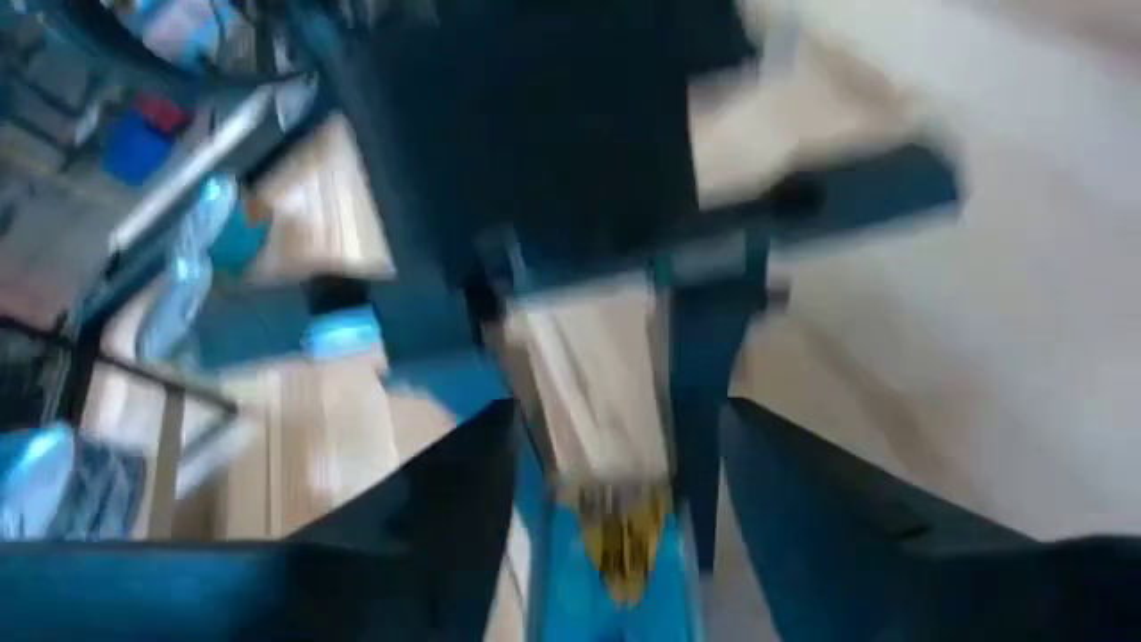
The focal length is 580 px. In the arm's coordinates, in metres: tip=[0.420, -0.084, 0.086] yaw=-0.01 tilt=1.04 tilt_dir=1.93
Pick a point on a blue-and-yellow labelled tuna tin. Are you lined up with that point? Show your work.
Blue-and-yellow labelled tuna tin: at (223, 232)
Spot straight below the gripper: (711, 488)
Gap right in the picture ≈ -0.353 m
Gap up in the picture ≈ 0.257 m
Picture right, in the arm's axes = (cos(yaw), sin(yaw)) = (cos(-0.01), sin(-0.01)) = (1.000, -0.010)
Picture up, in the arm's axes = (-sin(yaw), cos(yaw)) = (0.010, 1.000)
Move = gap right * picture right + gap up * picture up = -0.353 * (1.000, -0.010) + 0.257 * (0.010, 1.000) = (-0.350, 0.261) m
New position = tip + move = (0.420, -0.084) + (-0.350, 0.261) = (0.070, 0.177) m
Distance to move = sqrt((-0.350)^2 + 0.261^2) = 0.437 m
Lined up (within 0.02 m)? 0.437 >= 0.02, so no
